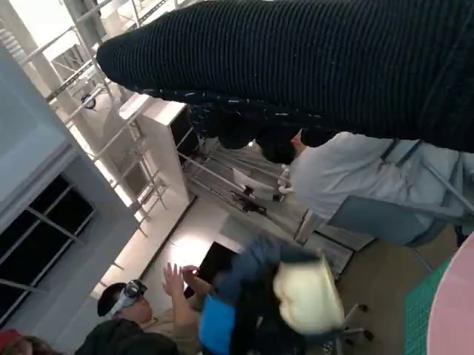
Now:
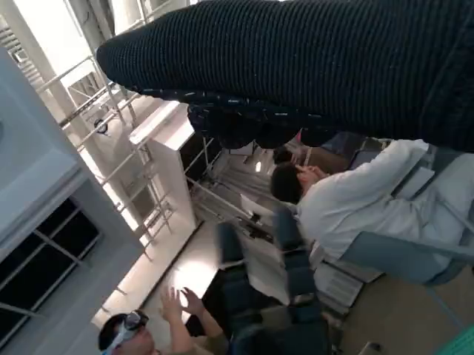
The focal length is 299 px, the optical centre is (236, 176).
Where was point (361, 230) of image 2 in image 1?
[351, 193]
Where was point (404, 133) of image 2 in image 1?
on the gripper
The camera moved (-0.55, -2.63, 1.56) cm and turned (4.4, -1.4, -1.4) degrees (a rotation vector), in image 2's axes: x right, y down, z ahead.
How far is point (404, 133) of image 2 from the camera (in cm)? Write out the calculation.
Match in image 1: it moves with the camera, so can't triangulate
Depth by eye ≈ 6.2 cm
